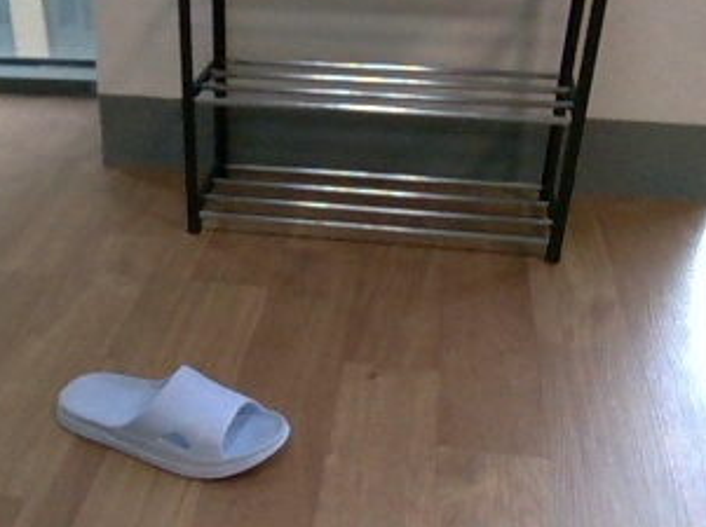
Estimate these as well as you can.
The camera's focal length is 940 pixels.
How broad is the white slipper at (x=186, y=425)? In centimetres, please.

~10.0 centimetres

